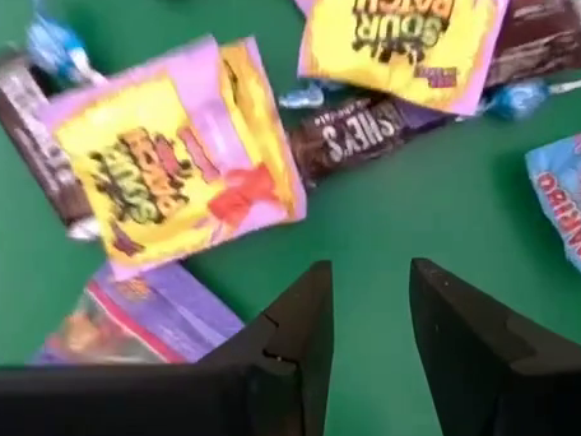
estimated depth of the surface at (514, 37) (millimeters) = 158
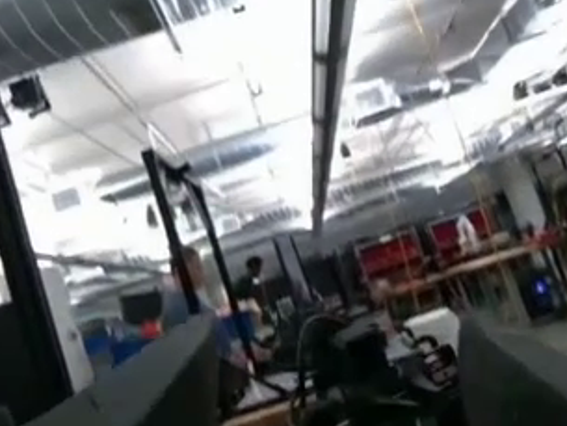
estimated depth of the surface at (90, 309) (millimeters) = 4201
